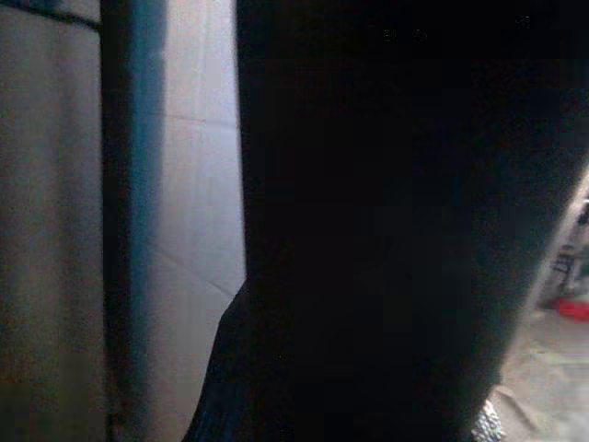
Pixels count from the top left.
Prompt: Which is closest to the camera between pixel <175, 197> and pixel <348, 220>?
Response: Pixel <348, 220>.

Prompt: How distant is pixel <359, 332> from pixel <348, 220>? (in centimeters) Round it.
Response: 2 centimetres.

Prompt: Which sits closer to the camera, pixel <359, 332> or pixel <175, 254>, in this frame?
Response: Pixel <359, 332>.

